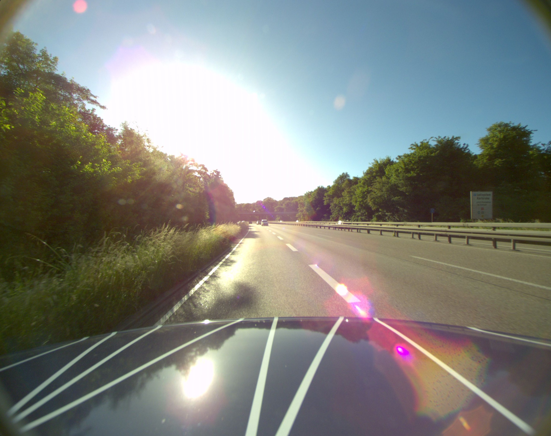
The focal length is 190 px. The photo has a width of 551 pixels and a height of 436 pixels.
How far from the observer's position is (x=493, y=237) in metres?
8.26

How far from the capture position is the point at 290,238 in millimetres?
17305

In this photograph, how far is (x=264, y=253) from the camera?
9.89 m

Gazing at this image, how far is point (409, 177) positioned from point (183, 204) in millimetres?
33543

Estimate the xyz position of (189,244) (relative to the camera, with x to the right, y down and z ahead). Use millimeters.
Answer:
(-2561, 713, 5697)

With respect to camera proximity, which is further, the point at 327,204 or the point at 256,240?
the point at 327,204

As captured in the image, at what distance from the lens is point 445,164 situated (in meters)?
29.2

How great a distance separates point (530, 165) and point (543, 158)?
7.12 feet

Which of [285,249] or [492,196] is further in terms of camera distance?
[492,196]

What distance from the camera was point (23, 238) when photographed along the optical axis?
5602 millimetres

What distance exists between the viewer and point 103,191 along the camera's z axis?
26.2 feet

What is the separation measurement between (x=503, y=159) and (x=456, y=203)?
13160mm

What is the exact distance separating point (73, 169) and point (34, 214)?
306 centimetres

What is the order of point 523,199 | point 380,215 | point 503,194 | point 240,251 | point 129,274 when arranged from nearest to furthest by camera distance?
1. point 129,274
2. point 240,251
3. point 523,199
4. point 503,194
5. point 380,215

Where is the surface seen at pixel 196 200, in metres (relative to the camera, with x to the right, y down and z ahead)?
(-8.46, -2.07, 20.47)

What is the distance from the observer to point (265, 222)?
5577 centimetres

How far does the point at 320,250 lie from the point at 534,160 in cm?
3674

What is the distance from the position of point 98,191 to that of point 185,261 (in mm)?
5597

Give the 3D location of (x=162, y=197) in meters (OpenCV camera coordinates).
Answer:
(-7.51, -1.47, 12.68)

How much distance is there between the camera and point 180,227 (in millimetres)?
14809

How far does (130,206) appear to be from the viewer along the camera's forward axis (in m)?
9.40

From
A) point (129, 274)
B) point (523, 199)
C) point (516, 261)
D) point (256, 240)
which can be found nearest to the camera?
point (129, 274)

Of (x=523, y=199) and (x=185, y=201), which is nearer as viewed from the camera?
(x=185, y=201)
